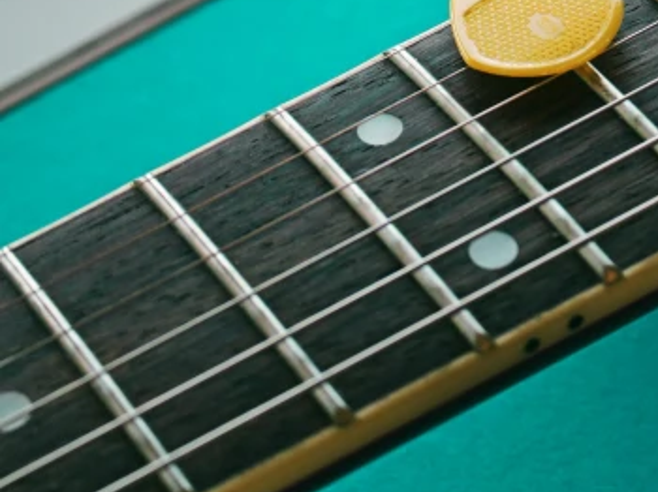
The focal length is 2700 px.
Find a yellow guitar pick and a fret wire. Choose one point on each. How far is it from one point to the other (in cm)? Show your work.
Yellow guitar pick: pixel (531, 17), depth ≈ 42.3 cm
Fret wire: pixel (380, 226), depth ≈ 39.6 cm
Gap in the image plane ≈ 3.8 cm
Depth gap = 42.3 − 39.6 = 2.7 cm
Distance = √(gap in the image plane² + depth gap²) = √(3.8² + 2.7²) = 4.7 cm
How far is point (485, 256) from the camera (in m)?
0.392
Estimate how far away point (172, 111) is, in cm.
53.1
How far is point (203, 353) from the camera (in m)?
0.382
